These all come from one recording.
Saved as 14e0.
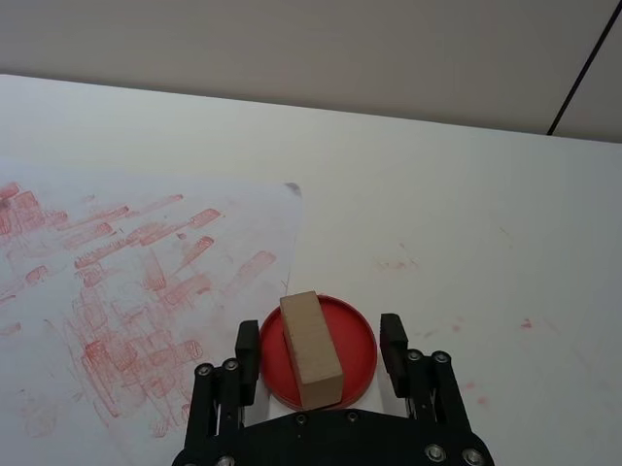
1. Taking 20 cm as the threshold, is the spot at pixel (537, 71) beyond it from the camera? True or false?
true
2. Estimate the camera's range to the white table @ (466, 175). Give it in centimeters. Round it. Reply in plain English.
32 cm.
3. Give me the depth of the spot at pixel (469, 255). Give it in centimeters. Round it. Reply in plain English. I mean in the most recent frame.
The depth is 26 cm.
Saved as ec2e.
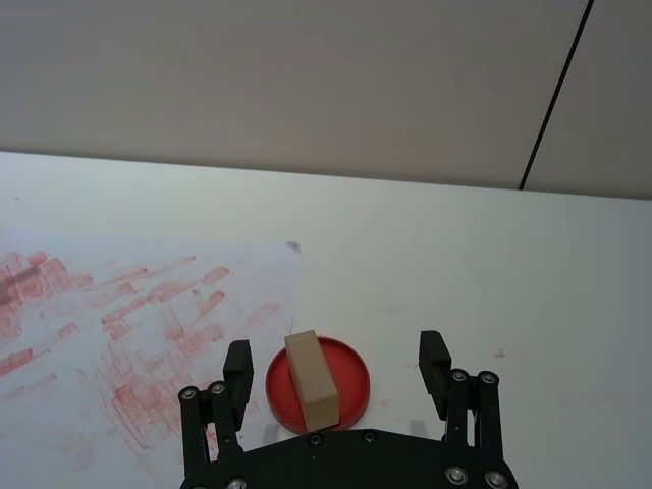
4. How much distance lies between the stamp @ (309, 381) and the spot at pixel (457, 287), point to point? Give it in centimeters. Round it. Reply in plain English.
I'd say 17 cm.
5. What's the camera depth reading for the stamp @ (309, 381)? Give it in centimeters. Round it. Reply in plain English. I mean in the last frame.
About 20 cm from the camera.
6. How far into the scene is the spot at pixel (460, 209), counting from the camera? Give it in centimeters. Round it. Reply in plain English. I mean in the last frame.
Around 41 cm.
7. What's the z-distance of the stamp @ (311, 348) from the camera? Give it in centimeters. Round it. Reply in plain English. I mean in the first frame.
17 cm or so.
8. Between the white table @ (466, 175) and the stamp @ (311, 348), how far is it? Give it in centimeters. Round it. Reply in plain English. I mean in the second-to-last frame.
Roughly 23 cm.
